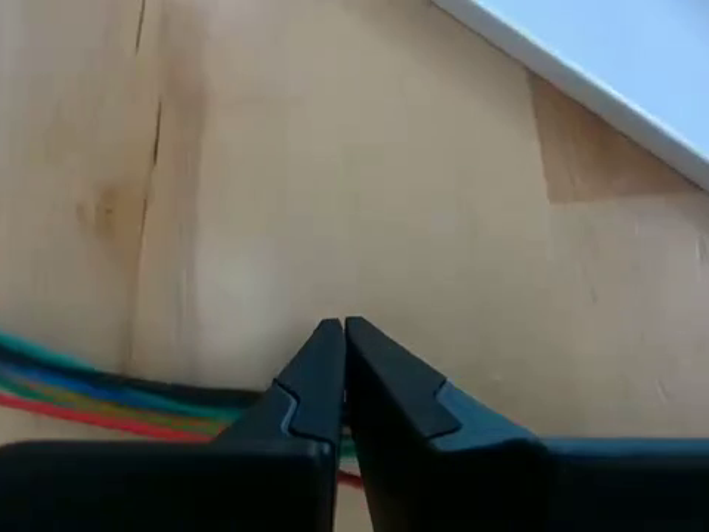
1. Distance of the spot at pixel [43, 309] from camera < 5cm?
No.
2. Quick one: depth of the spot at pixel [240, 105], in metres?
0.121m.
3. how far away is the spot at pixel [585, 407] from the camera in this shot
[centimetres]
11.5cm.
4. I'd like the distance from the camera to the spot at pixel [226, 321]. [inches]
4.5in.
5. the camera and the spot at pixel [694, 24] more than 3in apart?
Yes.
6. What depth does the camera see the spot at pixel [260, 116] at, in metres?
0.121m.
